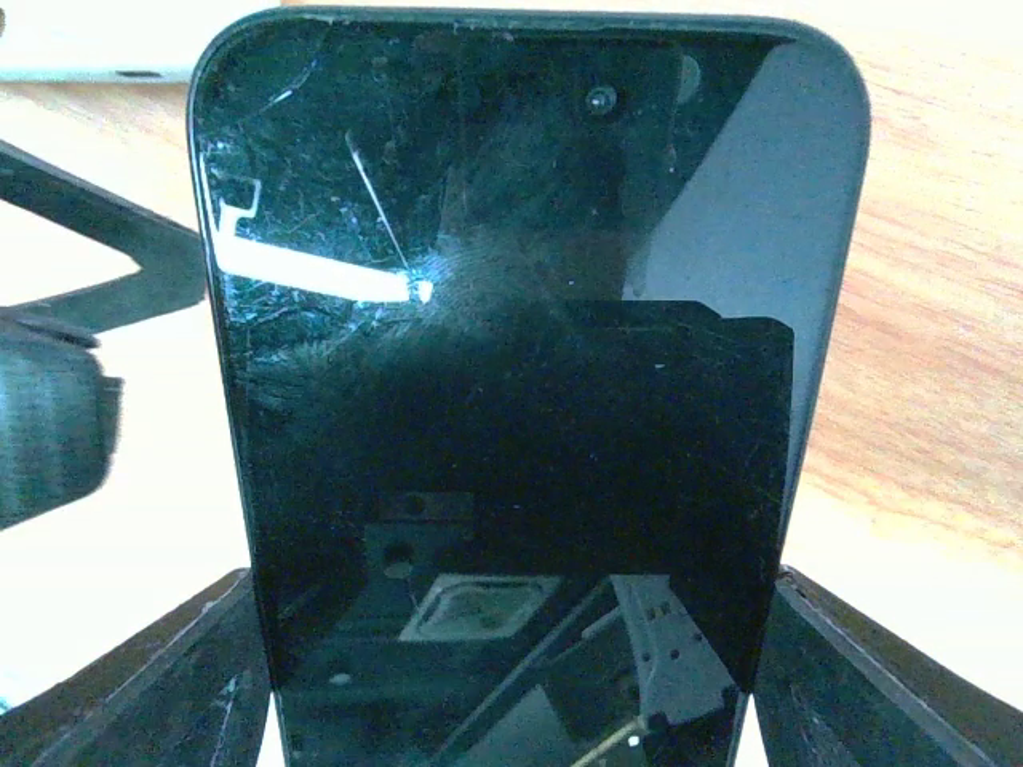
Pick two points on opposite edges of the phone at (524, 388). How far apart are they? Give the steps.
True size ≈ 7.0 cm
Edge pixels: (224, 385), (816, 391)
Size in pixels = √((816 - 224)² + (391 - 385)²) = 592 px
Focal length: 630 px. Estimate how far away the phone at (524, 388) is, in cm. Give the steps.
Distance from the camera = focal length × true size / size in pixels = 630 × 7.0 / 592 = 7.4 cm
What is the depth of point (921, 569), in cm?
16.5
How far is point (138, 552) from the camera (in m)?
0.228
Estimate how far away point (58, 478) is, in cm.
6.1
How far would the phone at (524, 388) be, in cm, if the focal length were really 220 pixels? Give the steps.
Distance from the camera = focal length × true size / size in pixels = 220 × 7.0 / 592 = 2.6 cm
